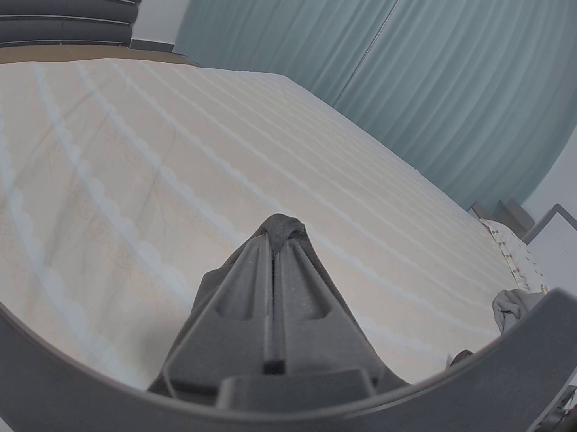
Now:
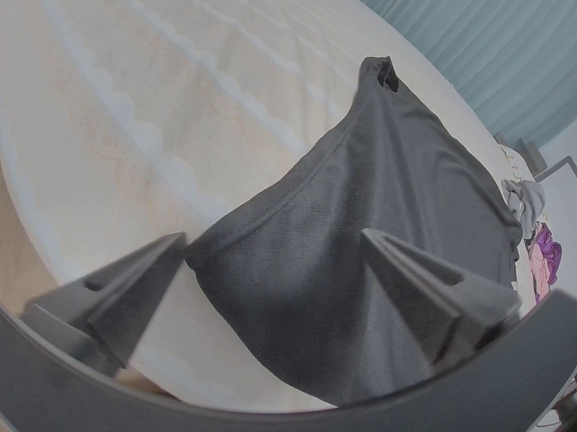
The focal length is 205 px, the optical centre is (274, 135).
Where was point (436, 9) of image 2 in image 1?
[393, 85]
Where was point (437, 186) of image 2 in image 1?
out of view
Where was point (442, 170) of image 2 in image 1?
out of view
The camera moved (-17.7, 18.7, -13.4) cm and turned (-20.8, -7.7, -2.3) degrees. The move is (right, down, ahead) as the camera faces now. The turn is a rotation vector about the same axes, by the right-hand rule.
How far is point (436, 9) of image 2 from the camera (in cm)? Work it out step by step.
Match in image 1: (393, 85)
Lens distortion: too large to triangulate
Estimated depth ≈ 101.1 cm
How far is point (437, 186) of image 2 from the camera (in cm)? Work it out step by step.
Match in image 1: out of view, so can't triangulate
Estimated depth ≈ 20.2 cm
